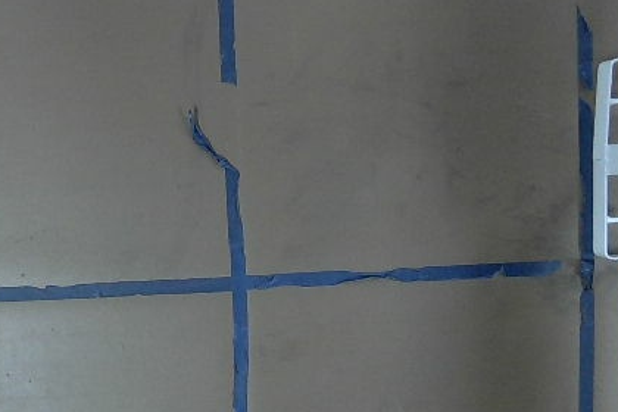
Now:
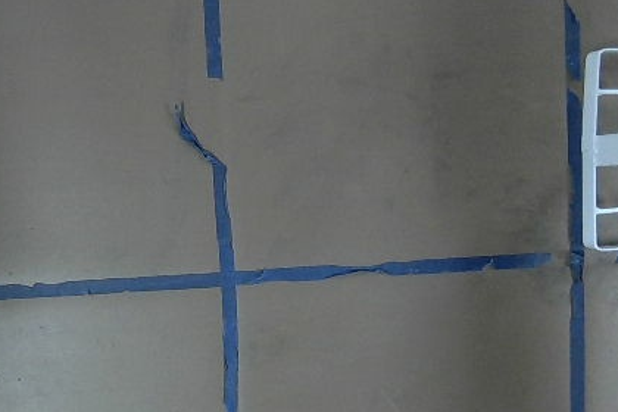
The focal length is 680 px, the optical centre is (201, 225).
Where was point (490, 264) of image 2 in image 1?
[501, 271]
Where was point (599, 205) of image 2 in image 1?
[610, 214]
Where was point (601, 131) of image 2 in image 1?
[612, 140]
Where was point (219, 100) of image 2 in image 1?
[233, 106]
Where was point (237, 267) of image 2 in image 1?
[248, 271]
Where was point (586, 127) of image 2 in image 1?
[598, 136]
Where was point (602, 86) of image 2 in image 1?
[614, 95]
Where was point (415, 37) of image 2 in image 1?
[428, 45]
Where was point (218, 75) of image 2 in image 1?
[231, 81]
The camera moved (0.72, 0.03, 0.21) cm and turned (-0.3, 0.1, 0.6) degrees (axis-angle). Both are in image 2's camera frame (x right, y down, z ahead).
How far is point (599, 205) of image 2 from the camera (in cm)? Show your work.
In image 1: (610, 214)
Lens distortion: small
With the camera's turn undone = (610, 214) rotated by (0.3, -0.1, -0.6) degrees = (608, 206)
Parallax in x = 608 - 599 = 9 px, too small to triangulate
Depth ~ 45.5 cm
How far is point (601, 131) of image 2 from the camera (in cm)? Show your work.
In image 1: (612, 140)
Lens distortion: small
With the camera's turn undone = (612, 140) rotated by (0.3, -0.1, -0.6) degrees = (610, 132)
Parallax in x = 610 - 601 = 9 px, too small to triangulate
Depth ~ 45.0 cm
